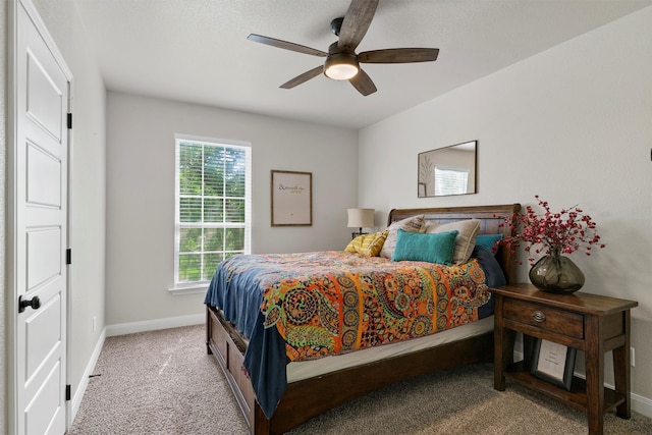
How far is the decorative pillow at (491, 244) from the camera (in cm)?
298.2
